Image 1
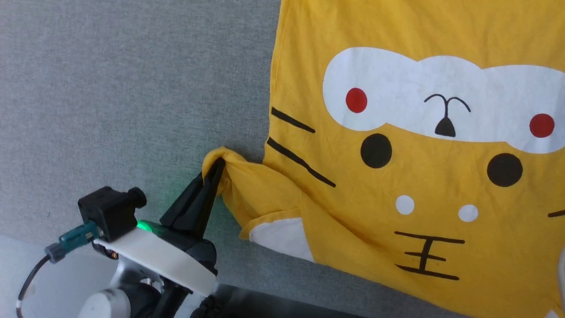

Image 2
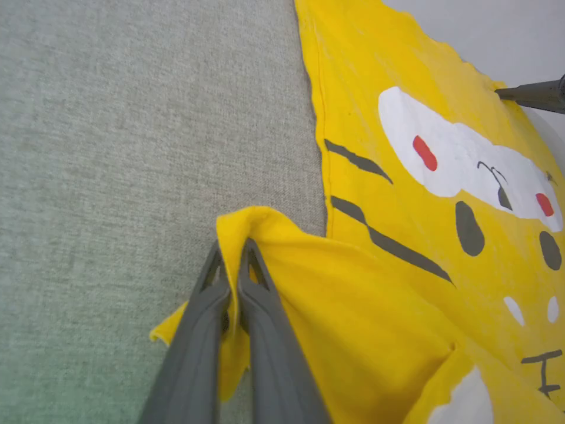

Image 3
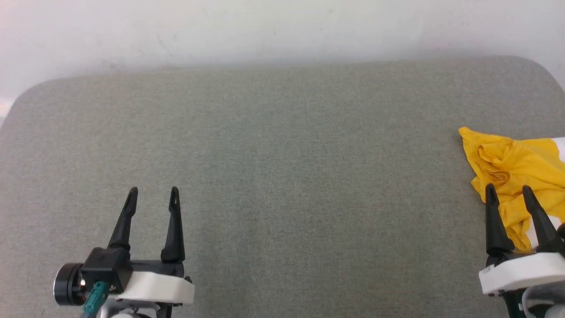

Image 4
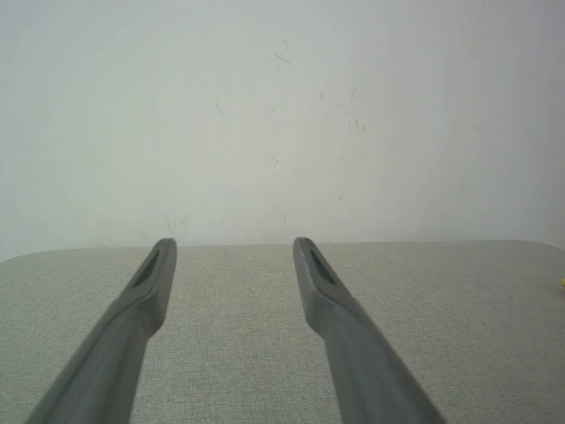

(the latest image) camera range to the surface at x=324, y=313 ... 0.080 m
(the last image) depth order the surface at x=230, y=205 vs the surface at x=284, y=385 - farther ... The surface at x=230, y=205
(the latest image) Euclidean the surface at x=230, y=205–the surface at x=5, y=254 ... 0.537 m
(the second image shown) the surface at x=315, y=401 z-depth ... 0.054 m
